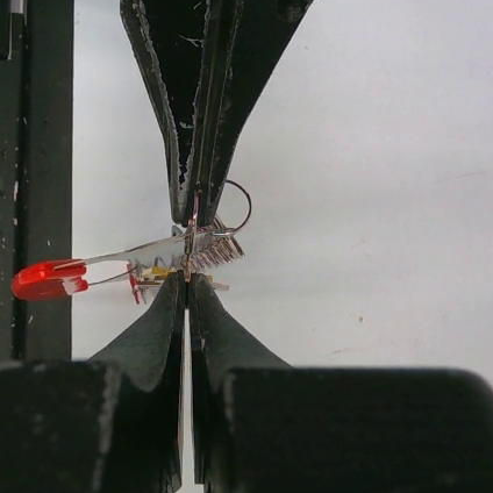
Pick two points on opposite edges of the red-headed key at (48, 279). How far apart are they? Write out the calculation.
Actual size ≈ 2.6 cm
Opposite edges: (11, 283), (82, 277)
Size in pixels = √((82 − 11)² + (283 − 277)²) = 71 px
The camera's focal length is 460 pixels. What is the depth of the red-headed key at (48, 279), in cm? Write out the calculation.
Depth = focal length × actual size / size in pixels = 460 × 2.6 / 71 = 16.8 cm
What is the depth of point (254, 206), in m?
0.397
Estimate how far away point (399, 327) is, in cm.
41.0
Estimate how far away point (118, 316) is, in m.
0.360
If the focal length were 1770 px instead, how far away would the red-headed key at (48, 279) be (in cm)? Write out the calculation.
Depth = focal length × actual size / size in pixels = 1770 × 2.6 / 71 = 64.8 cm
